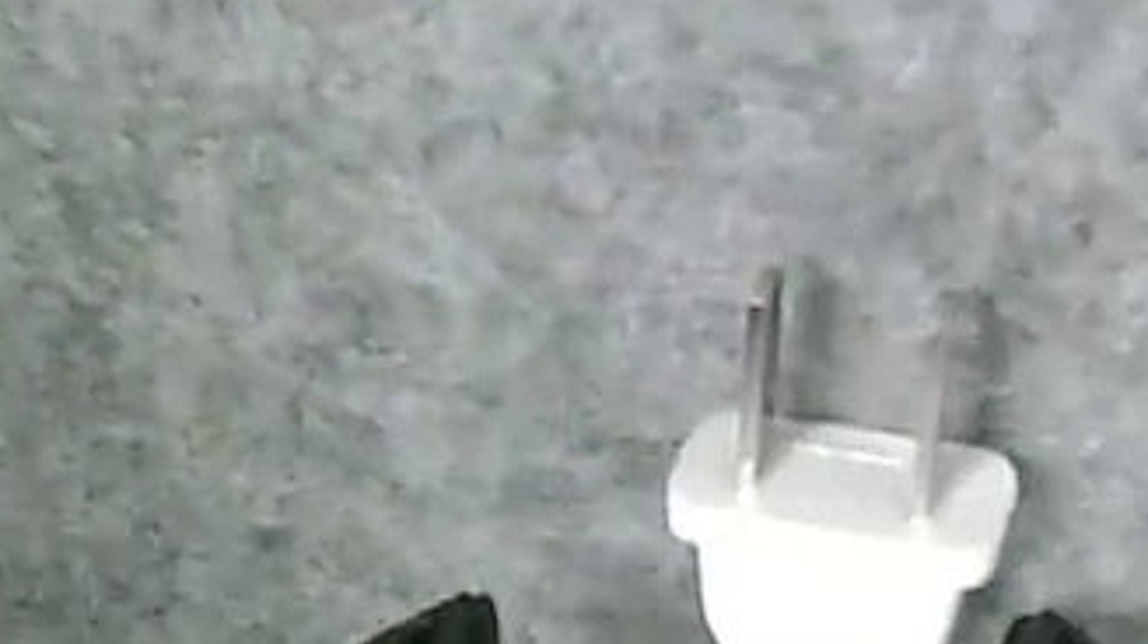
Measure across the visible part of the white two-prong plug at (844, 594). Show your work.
Physical span ≈ 2.3 cm
Edge pixels: (671, 514), (947, 642)
Apparent span = sqrt((947 - 671)^2 + (642 - 514)^2) = 304 px
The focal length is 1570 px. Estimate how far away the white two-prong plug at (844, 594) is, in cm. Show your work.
Distance = focal length * physical span / apparent span = 1570 * 2.3 / 304 = 11.9 cm
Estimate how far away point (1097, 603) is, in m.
0.125
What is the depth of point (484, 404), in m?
0.129
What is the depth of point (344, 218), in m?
0.124
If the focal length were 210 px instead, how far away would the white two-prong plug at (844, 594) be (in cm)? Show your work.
Distance = focal length * physical span / apparent span = 210 * 2.3 / 304 = 1.6 cm
